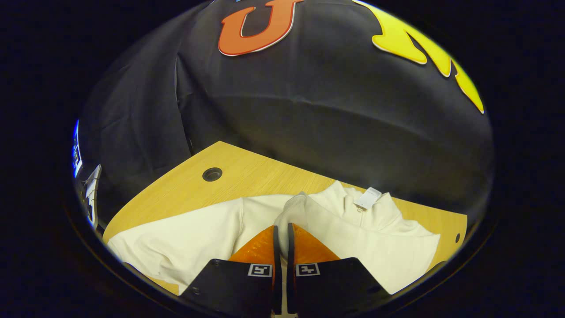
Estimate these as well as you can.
Say how far the cream long-sleeved garment at (207, 234) is from the wooden table at (247, 176). (Unit: centimeters) Reply in plain English. Answer: Around 19.2 cm, point to point.
Give the depth of the cream long-sleeved garment at (207, 234) relative to the camera. (Unit: centimeters) Reply in plain English. Answer: Estimated at 17.6 cm.
Depth-wise, the wooden table at (247, 176) or point (374, 195): which comes first? Reply in plain English. Answer: Point (374, 195) is closer to the camera.
What's the depth to point (240, 241) in centimeters? Reply in plain English. Answer: 18.5 cm from the camera.
